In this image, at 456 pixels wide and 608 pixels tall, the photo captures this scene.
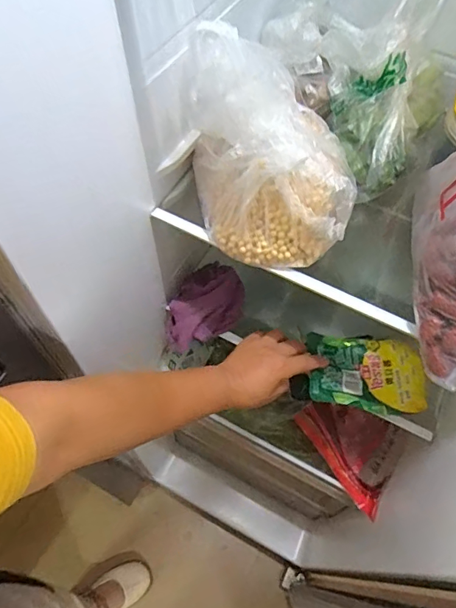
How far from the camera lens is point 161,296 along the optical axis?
624mm

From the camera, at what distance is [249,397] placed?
1.753ft

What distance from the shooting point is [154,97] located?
0.40m

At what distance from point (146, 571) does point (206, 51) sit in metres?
1.21

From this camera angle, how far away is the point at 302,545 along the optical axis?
110.2cm

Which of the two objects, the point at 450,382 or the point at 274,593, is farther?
the point at 274,593

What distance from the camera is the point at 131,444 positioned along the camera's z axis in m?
0.44

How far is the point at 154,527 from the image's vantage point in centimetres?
119.7

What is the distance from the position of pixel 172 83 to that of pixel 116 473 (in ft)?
3.46

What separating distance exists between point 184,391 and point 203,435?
0.61m

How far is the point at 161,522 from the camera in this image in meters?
1.20

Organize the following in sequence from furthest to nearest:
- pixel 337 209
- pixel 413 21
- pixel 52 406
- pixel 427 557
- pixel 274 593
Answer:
1. pixel 274 593
2. pixel 427 557
3. pixel 413 21
4. pixel 337 209
5. pixel 52 406

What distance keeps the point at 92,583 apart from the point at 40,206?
0.99 m

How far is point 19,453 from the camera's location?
32.0cm

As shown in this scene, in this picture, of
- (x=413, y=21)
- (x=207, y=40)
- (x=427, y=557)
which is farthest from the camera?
(x=427, y=557)

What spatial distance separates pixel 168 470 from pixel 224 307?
0.72 meters

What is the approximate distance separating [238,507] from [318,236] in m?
0.95

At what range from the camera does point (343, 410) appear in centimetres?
78.1

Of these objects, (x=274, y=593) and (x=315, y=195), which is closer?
(x=315, y=195)

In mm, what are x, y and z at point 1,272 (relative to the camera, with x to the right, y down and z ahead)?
(-196, -28, 389)

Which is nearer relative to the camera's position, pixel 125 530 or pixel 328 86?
pixel 328 86

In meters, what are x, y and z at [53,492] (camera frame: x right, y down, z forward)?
(-0.446, 0.480, 1.157)

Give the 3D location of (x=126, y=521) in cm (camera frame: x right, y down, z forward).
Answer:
(-26.7, 57.0, 119.3)
